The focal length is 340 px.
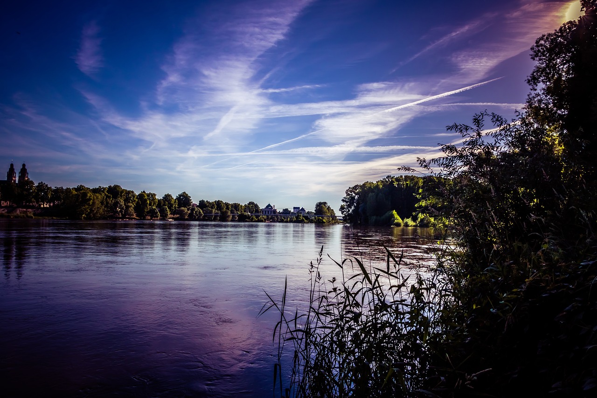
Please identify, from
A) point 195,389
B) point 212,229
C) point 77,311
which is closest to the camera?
point 195,389

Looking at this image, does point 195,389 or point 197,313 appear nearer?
point 195,389

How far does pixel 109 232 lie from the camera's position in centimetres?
3947

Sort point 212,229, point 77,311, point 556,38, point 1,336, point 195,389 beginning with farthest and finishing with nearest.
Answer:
1. point 212,229
2. point 556,38
3. point 77,311
4. point 1,336
5. point 195,389

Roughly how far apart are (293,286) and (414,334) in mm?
7158

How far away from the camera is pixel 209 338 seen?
629 cm

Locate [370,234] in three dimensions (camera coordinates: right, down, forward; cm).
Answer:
(917, 454, 4344)

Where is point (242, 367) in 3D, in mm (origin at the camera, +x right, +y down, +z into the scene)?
(-850, 2576, 5172)

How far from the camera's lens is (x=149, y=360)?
5.28 meters

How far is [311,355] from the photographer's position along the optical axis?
220 inches

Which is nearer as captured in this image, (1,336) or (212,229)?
(1,336)

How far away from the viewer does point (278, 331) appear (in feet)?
22.8

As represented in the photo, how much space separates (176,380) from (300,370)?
69.0 inches

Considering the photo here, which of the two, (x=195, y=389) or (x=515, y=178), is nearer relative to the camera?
(x=195, y=389)

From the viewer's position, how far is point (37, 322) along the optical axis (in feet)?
22.7

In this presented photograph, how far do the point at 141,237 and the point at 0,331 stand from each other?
2907 centimetres

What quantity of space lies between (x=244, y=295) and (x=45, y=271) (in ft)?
27.0

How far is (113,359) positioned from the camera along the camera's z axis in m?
5.26

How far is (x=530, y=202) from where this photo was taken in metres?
5.96

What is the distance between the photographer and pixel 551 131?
848cm

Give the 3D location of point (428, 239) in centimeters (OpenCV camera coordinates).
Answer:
(287, 89, 748)

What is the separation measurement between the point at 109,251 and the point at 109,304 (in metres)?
12.7

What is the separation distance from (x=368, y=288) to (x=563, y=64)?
20.6 metres
